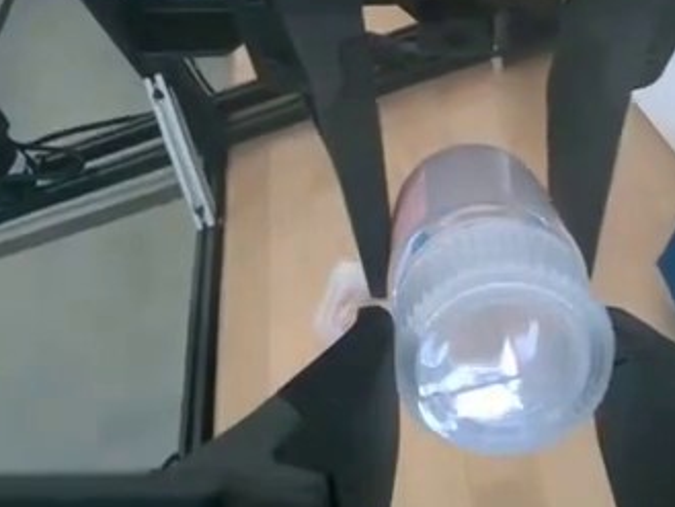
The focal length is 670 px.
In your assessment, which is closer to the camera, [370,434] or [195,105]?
[370,434]

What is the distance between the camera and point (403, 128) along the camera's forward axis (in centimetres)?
65.2

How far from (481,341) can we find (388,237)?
0.06 meters

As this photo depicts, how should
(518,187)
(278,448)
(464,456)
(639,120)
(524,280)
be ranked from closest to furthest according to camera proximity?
(278,448) < (524,280) < (518,187) < (464,456) < (639,120)

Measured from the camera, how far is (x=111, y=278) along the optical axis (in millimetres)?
1929

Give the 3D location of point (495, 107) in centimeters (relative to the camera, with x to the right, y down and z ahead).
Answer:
(15.2, -13.9, 61.9)

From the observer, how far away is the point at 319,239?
1.998ft

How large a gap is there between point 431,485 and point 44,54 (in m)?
2.72

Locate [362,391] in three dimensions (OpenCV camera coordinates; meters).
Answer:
(0.003, 0.016, 0.077)

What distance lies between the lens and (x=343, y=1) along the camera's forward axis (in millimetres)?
139

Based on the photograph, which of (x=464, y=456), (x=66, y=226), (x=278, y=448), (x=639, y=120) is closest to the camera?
(x=278, y=448)

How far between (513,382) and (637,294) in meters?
0.42

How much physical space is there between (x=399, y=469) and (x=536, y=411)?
15.27 inches

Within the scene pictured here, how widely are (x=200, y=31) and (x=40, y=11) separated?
3.17 meters

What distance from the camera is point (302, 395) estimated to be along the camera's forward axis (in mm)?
75

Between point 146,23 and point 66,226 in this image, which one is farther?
point 66,226

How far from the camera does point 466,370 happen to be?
0.09 metres

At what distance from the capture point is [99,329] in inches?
72.27

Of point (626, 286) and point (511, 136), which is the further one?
point (511, 136)

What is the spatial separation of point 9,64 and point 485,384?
3.06 meters

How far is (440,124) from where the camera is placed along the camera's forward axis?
0.63 meters

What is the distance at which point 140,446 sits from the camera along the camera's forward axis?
157.4 cm

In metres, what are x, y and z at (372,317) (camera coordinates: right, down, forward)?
(0.006, 0.010, 0.101)
